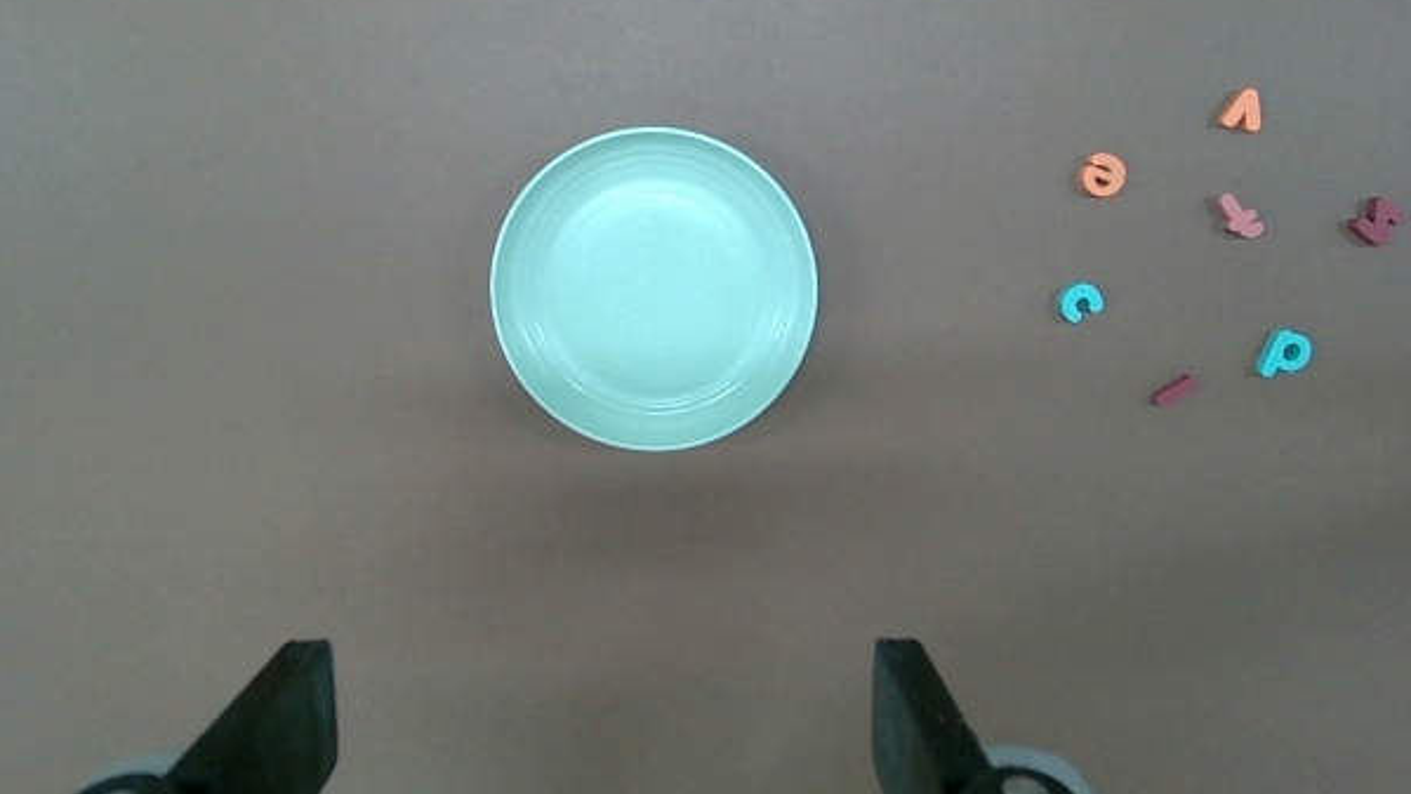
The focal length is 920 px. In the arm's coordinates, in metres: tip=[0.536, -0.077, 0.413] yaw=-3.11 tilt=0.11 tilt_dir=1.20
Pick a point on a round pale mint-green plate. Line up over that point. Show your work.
Round pale mint-green plate: pixel (653, 281)
Going straight down, the gripper lands at: (676, 288)
Error right in the image ≈ -0.014 m
Error up in the image ≈ 0.004 m
Image right, in the arm's axes = (cos(yaw), sin(yaw)) = (cos(-3.11), sin(-3.11)) = (-1.000, -0.032)
Image up, in the arm's axes = (-sin(yaw), cos(yaw)) = (0.032, -1.000)
Move = error right × image right + error up × image up = -0.014 × (-1.000, -0.032) + 0.004 × (0.032, -1.000) = (0.014, -0.004) m
New position = tip + move = (0.536, -0.077) + (0.014, -0.004) = (0.550, -0.081) m
Length of the move = √(0.014² + (-0.004)²) = 0.015 m
Lined up before the move (within 0.02 m)? 0.015 < 0.02, so yes
